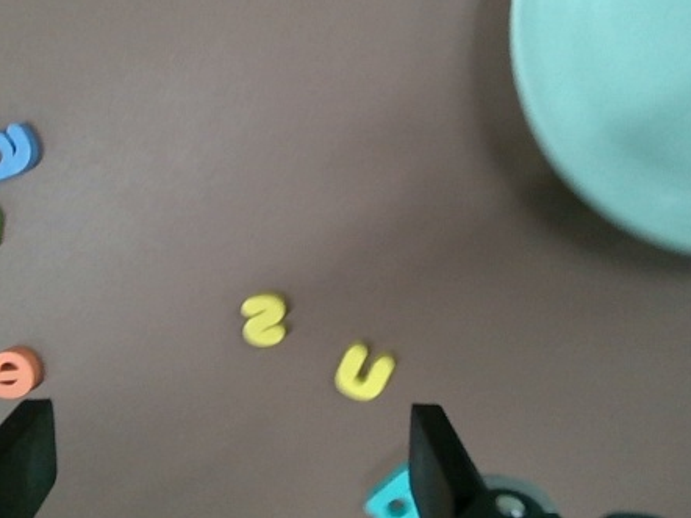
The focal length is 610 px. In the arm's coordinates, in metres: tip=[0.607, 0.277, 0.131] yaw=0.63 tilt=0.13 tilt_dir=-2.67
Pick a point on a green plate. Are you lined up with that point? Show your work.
Green plate: pixel (665, 53)
Where the gripper would land: (287, 290)
Gap right in the image ≈ 0.169 m
Gap up in the image ≈ 0.109 m
Image right, in the arm's axes = (cos(yaw), sin(yaw)) = (cos(0.63), sin(0.63)) = (0.808, 0.589)
Image up, in the arm's axes = (-sin(yaw), cos(yaw)) = (-0.589, 0.808)
Move = gap right × image right + gap up × image up = 0.169 × (0.808, 0.589) + 0.109 × (-0.589, 0.808) = (0.072, 0.188) m
New position = tip + move = (0.607, 0.277) + (0.072, 0.188) = (0.679, 0.465) m
Distance to move = √(0.072² + 0.188²) = 0.201 m
Lined up (within 0.02 m)? 0.201 ≥ 0.02, so no
